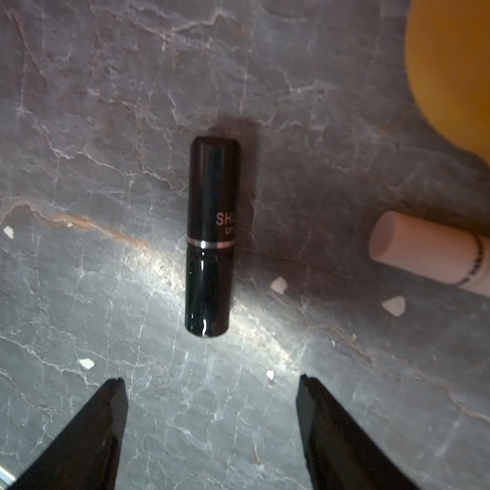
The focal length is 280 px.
Operator: If I put my fingers on the right side of the black lipstick seen at (211, 237), from the camera's view, are they between the black lipstick seen at (211, 237) and the pale pink lipstick seen at (450, 261)?
[A] no
[B] yes
Robot: [B] yes
Operator: Suppose the image were accidentally flipped horizontally. Would the black lipstick seen at (211, 237) then show up to the left or right of the pale pink lipstick seen at (450, 261)?
[A] left
[B] right
Robot: [B] right
